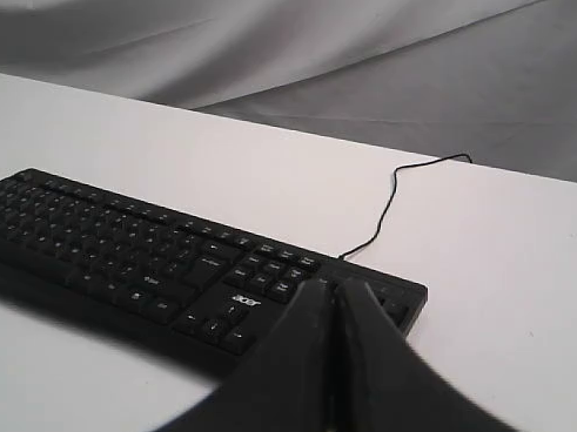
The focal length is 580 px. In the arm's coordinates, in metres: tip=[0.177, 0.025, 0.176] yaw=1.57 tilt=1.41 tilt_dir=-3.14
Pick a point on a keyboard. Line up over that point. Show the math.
Keyboard: pixel (126, 256)
Where the gripper would land: below the picture
Error right in the picture: about -0.155 m
Error up in the picture: about 0.291 m
Picture right, in the arm's axes = (cos(yaw), sin(yaw)) = (cos(1.57), sin(1.57)) = (0.001, 1.000)
Picture up, in the arm's axes = (-sin(yaw), cos(yaw)) = (-1.000, 0.001)
Move = error right * picture right + error up * picture up = -0.155 * (0.001, 1.000) + 0.291 * (-1.000, 0.001) = (-0.291, -0.155) m
New position = tip + move = (0.177, 0.025) + (-0.291, -0.155) = (-0.114, -0.130) m
Length of the move = sqrt((-0.291)^2 + (-0.155)^2) = 0.330 m
Lined up already (within 0.02 m)? 0.330 >= 0.02, so no
